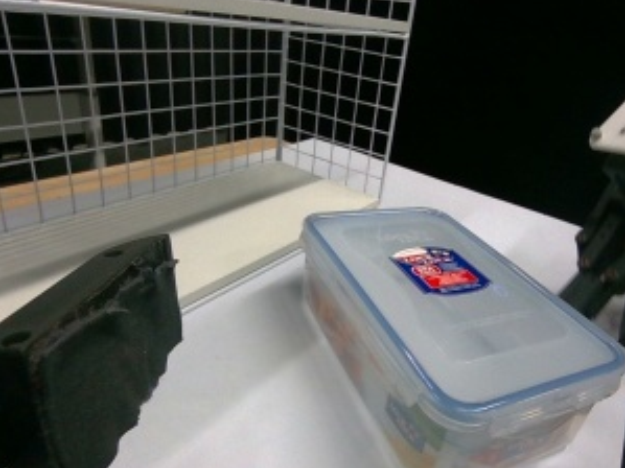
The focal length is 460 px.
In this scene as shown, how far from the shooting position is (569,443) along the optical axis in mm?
244

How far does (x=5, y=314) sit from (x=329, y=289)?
19.3 centimetres

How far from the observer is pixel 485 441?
182 millimetres

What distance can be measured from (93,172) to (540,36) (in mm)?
671

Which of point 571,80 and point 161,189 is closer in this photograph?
point 161,189

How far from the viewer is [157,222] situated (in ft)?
1.35

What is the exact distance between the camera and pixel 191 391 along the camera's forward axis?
0.26 metres

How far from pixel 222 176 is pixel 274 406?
322 mm

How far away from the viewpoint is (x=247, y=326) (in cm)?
31.8

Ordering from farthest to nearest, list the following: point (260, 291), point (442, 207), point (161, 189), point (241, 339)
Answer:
point (442, 207)
point (161, 189)
point (260, 291)
point (241, 339)

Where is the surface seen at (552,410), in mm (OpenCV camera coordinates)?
(106, 79, 190)

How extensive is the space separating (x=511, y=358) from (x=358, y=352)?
0.08 meters

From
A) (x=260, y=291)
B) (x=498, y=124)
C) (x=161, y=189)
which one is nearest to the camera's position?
(x=260, y=291)

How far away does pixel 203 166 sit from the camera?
551 mm

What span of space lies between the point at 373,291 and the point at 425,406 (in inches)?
2.93

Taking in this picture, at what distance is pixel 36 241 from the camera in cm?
36.4

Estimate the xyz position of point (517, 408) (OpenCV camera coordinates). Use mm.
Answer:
(86, 73, 181)

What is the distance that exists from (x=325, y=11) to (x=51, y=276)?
26.5 centimetres

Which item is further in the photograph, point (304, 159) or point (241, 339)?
point (304, 159)

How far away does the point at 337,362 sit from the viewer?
29.3 cm

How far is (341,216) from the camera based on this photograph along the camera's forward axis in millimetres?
330

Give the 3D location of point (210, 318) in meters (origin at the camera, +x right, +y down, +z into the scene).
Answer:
(-0.070, 0.059, 0.322)

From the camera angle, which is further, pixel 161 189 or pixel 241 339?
pixel 161 189
